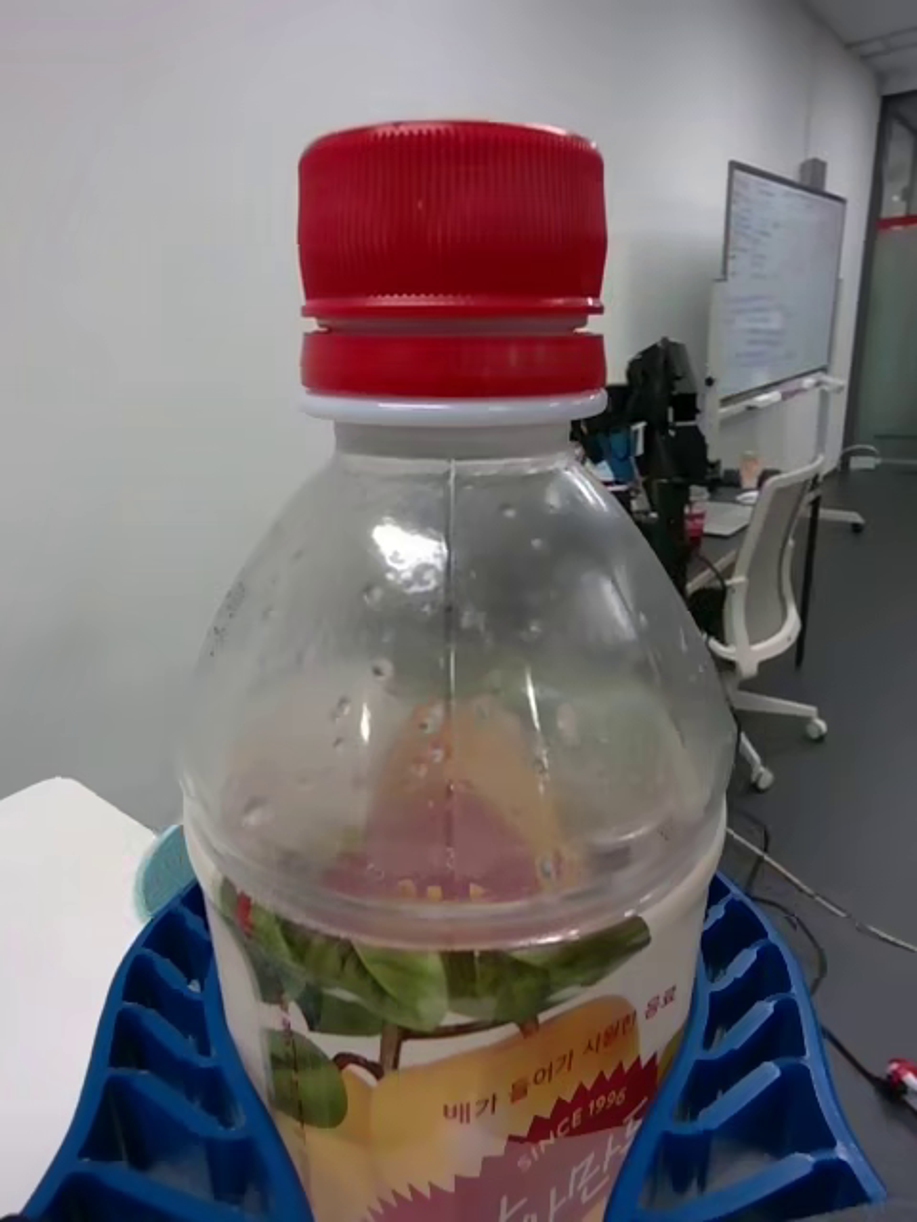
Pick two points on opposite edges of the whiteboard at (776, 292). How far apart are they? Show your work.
Real size: about 90.5 cm
Endpoints: (764, 391), (790, 181)
Apparent size = sqrt((790 - 764)^2 + (391 - 181)^2) = 212 px
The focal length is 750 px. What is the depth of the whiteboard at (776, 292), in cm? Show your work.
Depth = focal length * real size / apparent size = 750 * 90.5 / 212 = 320.2 cm
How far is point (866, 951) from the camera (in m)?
1.62
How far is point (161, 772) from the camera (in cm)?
169.9
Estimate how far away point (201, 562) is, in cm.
167.7
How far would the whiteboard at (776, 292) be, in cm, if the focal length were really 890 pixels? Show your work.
Depth = focal length * real size / apparent size = 890 * 90.5 / 212 = 379.9 cm
